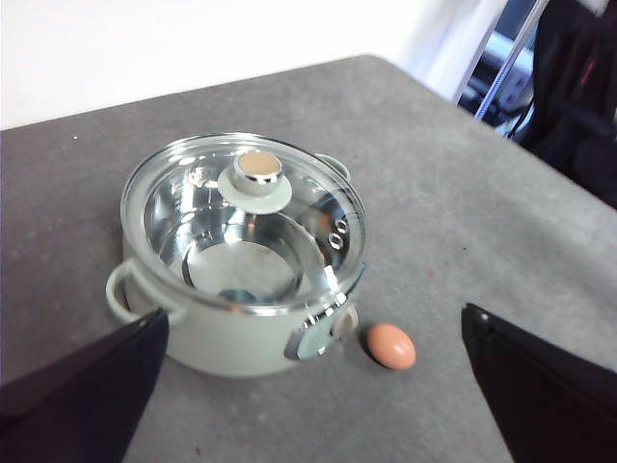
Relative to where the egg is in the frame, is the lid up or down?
up
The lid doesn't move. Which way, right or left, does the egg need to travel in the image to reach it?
left
